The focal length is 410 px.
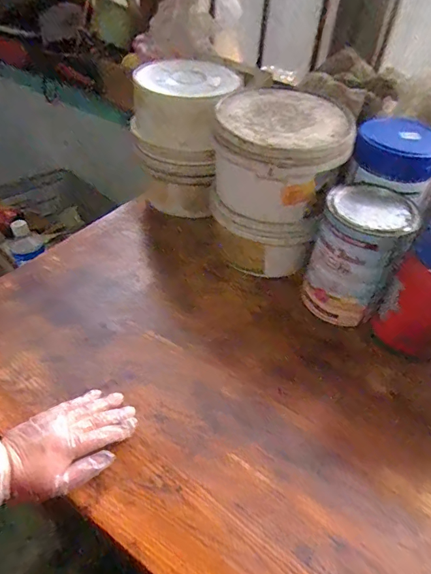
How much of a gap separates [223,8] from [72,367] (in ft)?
2.639

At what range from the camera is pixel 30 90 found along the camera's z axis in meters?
0.993

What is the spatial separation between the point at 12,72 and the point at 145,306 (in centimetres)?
63.8

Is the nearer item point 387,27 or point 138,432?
point 138,432

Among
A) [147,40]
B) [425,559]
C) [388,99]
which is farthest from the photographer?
[147,40]

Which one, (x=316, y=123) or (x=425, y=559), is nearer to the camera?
(x=425, y=559)

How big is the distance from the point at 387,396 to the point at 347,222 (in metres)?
0.251

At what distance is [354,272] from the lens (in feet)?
1.850

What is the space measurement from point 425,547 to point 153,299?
47.0cm

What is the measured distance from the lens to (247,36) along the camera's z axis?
3.027 feet

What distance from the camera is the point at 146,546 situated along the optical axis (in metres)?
0.409

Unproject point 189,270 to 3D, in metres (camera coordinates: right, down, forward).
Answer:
(-0.044, -0.027, 0.700)

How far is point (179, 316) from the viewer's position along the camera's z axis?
62.8 centimetres

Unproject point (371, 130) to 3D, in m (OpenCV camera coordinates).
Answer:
(0.230, -0.229, 0.612)

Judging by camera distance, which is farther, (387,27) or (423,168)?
(387,27)

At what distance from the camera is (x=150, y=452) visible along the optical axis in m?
0.471

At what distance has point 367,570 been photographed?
394 mm

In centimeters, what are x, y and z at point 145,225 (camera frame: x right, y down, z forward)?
(-12.8, -11.3, 77.5)

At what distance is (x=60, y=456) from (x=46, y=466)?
0.051 feet

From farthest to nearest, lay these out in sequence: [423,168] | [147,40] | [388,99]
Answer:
[147,40], [388,99], [423,168]

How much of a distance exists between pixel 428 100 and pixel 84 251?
1.975 ft

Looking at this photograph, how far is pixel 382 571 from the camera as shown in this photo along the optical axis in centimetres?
39.3

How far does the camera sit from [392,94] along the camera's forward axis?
700 mm
